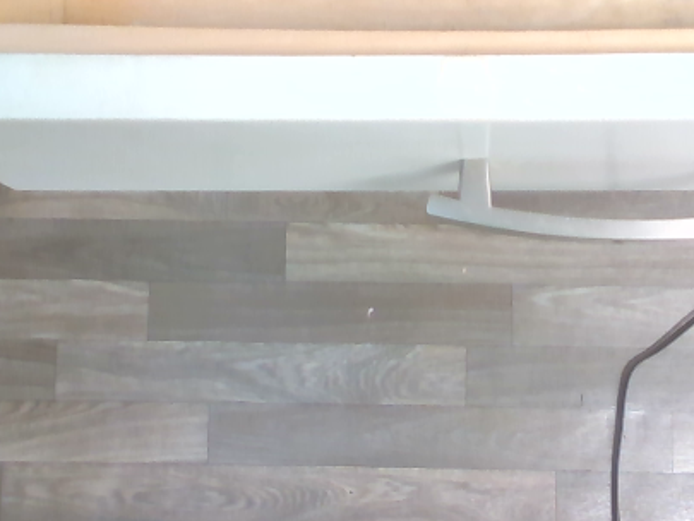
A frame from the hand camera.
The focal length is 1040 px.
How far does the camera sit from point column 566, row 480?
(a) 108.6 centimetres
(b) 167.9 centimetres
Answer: (a)
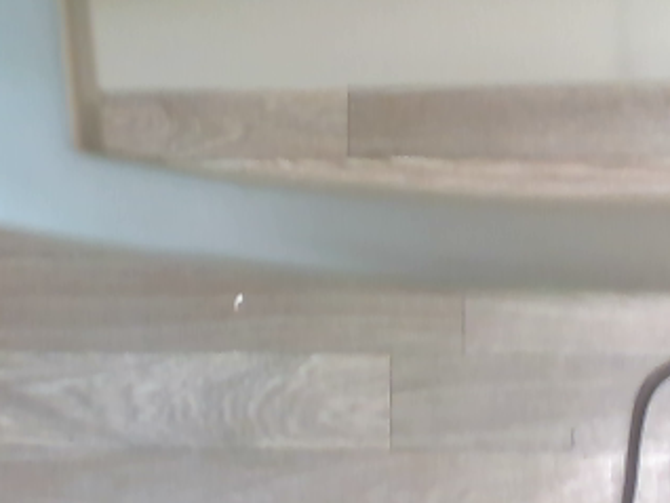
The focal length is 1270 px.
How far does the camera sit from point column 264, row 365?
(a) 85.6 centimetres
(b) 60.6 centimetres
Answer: (a)
